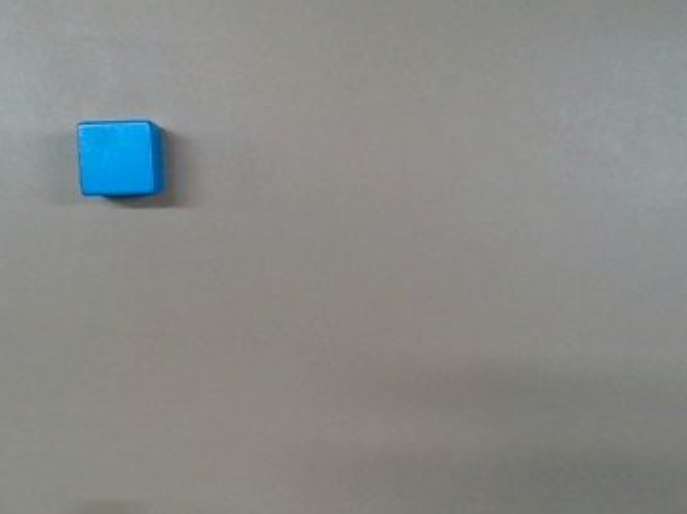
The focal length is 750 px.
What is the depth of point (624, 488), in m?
0.585
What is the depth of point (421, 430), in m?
0.575
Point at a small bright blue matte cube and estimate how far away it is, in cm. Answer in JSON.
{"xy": [119, 150], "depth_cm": 49.4}
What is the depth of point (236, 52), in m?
0.539
